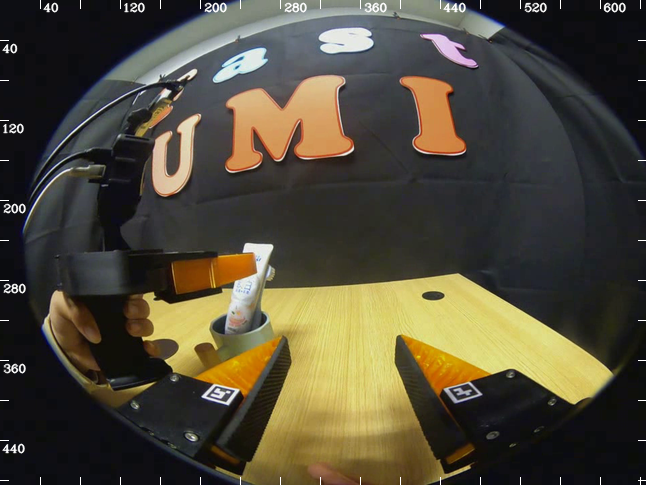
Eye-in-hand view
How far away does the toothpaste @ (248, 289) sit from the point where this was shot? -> 232 mm
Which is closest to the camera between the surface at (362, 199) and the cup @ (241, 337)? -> the cup @ (241, 337)
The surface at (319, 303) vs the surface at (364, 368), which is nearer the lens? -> the surface at (364, 368)
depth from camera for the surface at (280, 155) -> 503 mm
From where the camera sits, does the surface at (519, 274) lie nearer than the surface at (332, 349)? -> no
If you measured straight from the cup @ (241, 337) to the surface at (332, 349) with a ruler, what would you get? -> 152 mm
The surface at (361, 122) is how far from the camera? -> 452 mm
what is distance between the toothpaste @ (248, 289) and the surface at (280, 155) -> 415 mm
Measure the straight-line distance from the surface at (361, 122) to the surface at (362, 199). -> 226 mm
